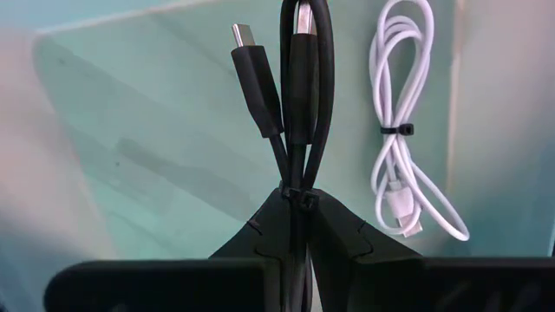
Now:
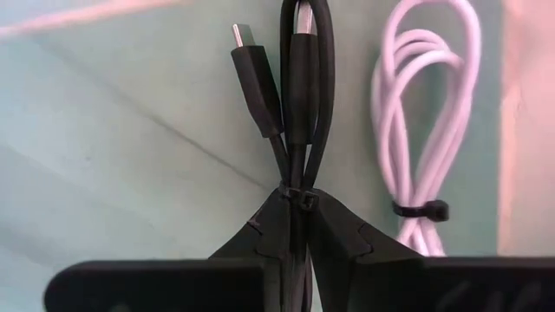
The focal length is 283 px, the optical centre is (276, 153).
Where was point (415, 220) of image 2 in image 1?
[394, 136]
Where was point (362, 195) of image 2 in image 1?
[361, 123]
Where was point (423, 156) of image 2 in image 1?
[400, 96]
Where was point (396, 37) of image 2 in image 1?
[386, 20]
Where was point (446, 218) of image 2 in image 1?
[412, 134]
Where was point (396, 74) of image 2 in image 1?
[385, 44]
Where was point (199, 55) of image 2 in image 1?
[263, 29]
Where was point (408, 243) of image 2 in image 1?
[389, 152]
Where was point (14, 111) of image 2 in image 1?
[141, 64]
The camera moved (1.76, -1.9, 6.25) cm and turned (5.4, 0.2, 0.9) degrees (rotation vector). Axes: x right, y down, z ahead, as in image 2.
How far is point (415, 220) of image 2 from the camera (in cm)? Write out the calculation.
Match in image 1: (394, 136)
Lens distortion: small
Corrected for the turn = (394, 136) rotated by (-5.4, -0.2, -0.9) degrees = (393, 161)
Parallax in y = 161 - 220 = -59 px
Pixels from centre = 161 - 153 = 8 px
Depth = (focal length · move down - pixels from centre · move ahead) / parallax = (283 · (-1.9) - 8 · 6.25) / (-59) = (-537.7 - 50) / (-59) = -587.7 / (-59) = 10.0 cm
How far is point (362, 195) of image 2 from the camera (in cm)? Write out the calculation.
Match in image 1: (361, 123)
Lens distortion: small
Corrected for the turn = (361, 123) rotated by (-5.4, -0.2, -0.9) degrees = (359, 148)
Parallax in y = 148 - 195 = -47 px
Pixels from centre = 148 - 153 = -5 px
Depth = (focal length · move down - pixels from centre · move ahead) / parallax = (283 · (-1.9) - (-5) · 6.25) / (-47) = (-537.7 - (-31.25)) / (-47) = -506.45 / (-47) = 10.8 cm
